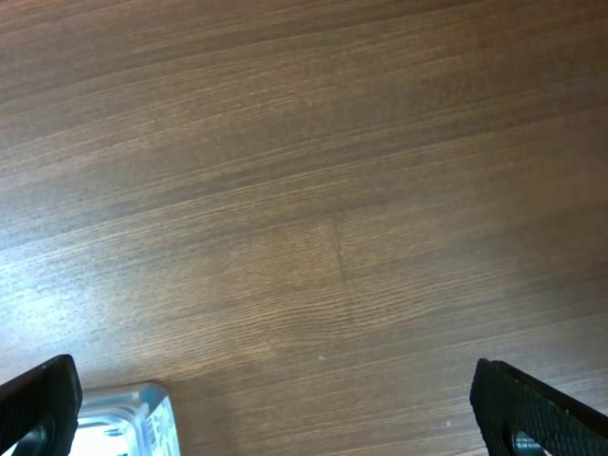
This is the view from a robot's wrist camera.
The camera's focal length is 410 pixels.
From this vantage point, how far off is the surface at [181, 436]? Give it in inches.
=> 13.6 inches
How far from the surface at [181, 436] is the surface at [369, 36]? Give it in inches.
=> 15.3 inches
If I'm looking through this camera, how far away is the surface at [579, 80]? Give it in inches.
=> 14.7 inches
